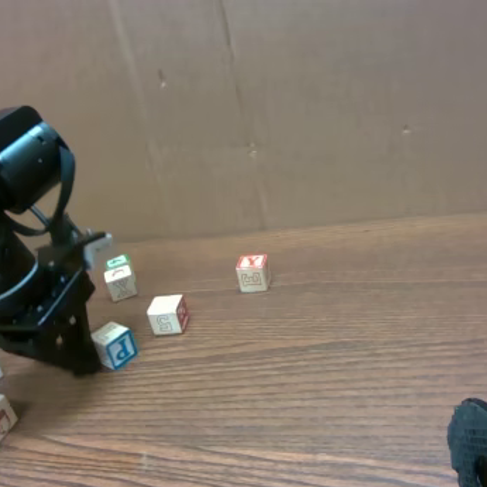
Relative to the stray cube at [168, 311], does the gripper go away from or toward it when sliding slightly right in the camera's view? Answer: Away from
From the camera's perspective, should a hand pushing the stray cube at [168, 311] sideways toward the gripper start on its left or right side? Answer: Left
